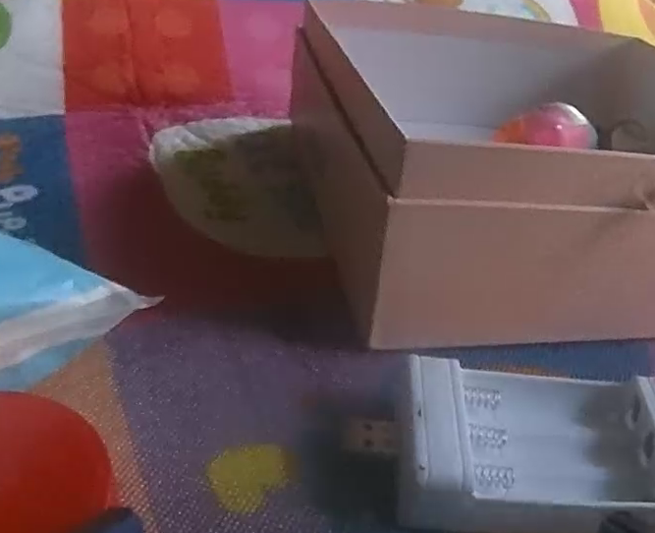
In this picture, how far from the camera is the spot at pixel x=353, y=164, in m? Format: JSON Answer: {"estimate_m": 0.231}
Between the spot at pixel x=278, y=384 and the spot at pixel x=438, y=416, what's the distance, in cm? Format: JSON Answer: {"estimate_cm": 5.2}
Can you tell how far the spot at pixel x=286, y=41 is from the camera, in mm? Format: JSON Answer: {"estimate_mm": 443}
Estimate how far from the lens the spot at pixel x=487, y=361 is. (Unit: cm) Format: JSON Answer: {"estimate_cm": 22.2}
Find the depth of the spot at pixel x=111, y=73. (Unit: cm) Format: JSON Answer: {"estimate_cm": 38.9}
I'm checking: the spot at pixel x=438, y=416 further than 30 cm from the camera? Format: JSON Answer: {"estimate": false}
